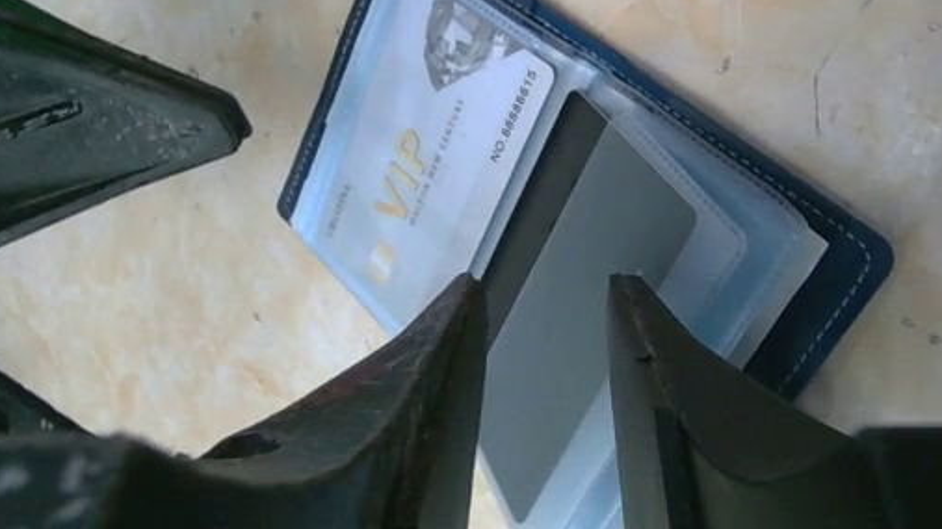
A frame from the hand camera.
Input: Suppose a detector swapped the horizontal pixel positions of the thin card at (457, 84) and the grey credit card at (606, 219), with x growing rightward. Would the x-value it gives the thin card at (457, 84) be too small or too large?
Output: too large
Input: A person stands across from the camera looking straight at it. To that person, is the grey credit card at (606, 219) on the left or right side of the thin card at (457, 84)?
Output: left
